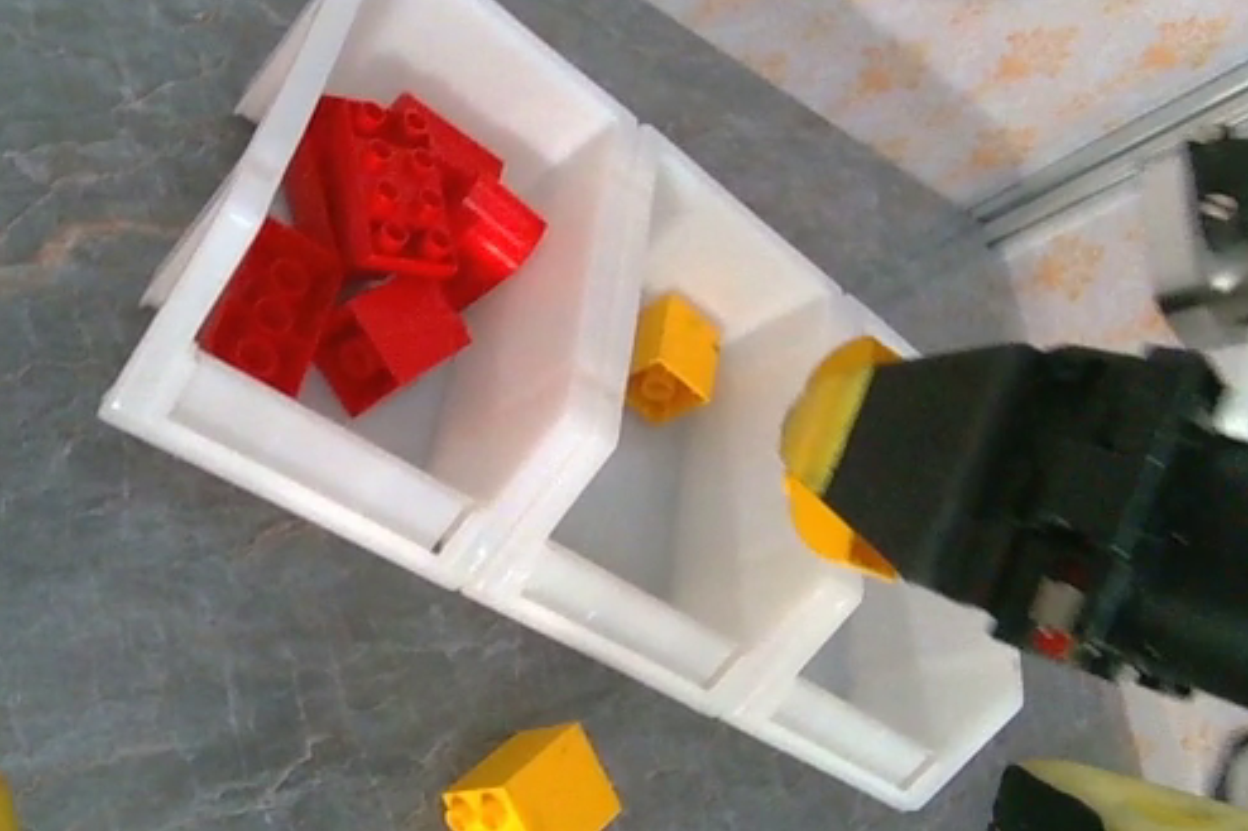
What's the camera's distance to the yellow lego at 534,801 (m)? 0.297 m.
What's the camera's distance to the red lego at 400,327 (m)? 0.324 m.
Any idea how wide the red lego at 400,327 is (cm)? 3.2 cm or so.
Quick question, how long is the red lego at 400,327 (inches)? Around 1.9 in long.
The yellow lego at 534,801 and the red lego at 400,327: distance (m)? I get 0.154 m.
